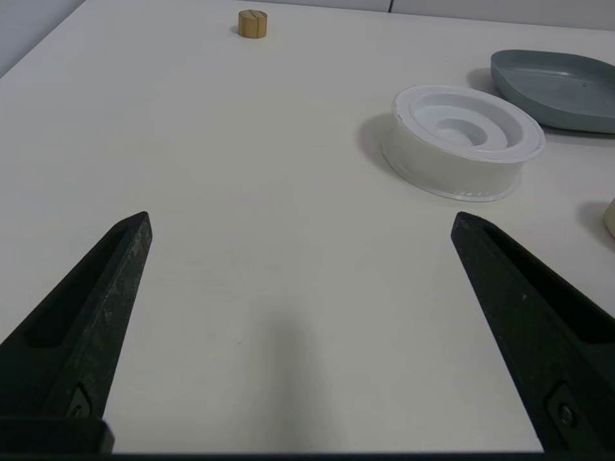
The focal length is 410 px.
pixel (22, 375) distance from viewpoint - 6.3 centimeters
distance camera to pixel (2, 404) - 5.9 centimeters
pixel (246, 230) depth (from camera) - 24.3 centimeters
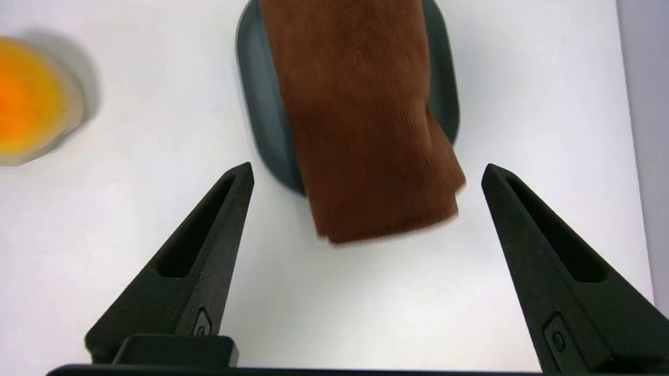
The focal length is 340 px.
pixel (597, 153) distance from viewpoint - 29.2 centimeters
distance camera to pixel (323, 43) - 17.0 centimeters
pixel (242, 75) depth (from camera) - 20.1 centimeters
